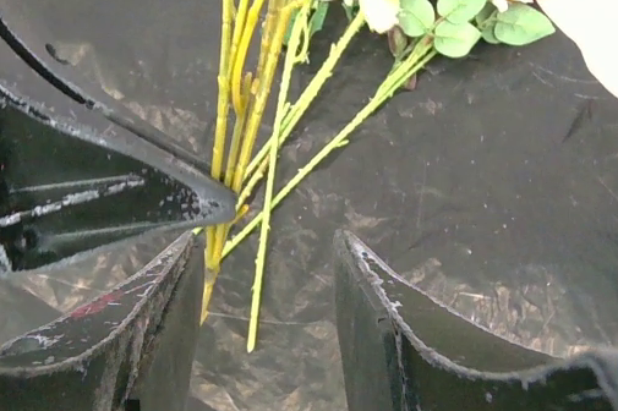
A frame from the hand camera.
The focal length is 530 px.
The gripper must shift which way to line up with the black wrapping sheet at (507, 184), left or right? right
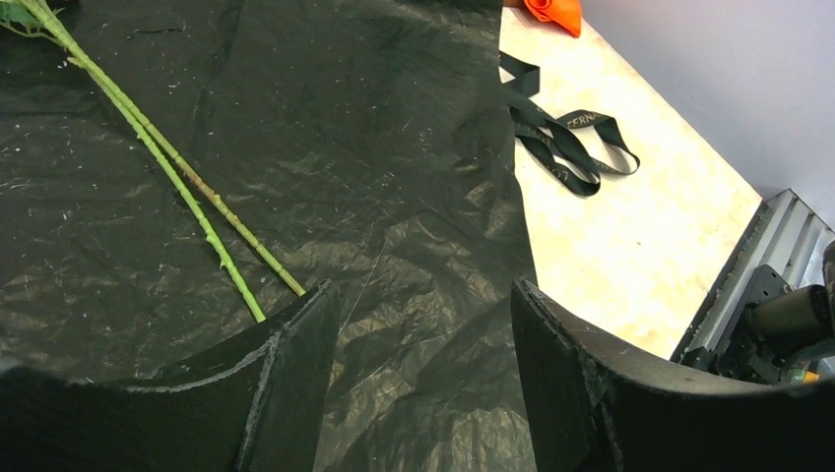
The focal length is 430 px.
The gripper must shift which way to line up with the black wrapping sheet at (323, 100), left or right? left
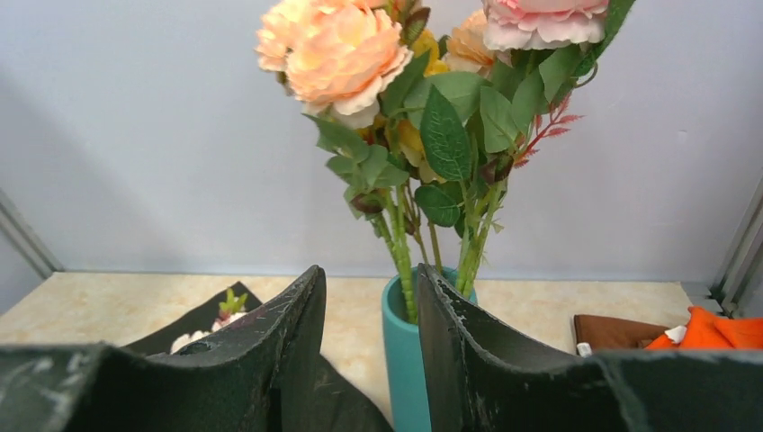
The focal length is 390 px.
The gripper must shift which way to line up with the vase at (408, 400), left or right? right
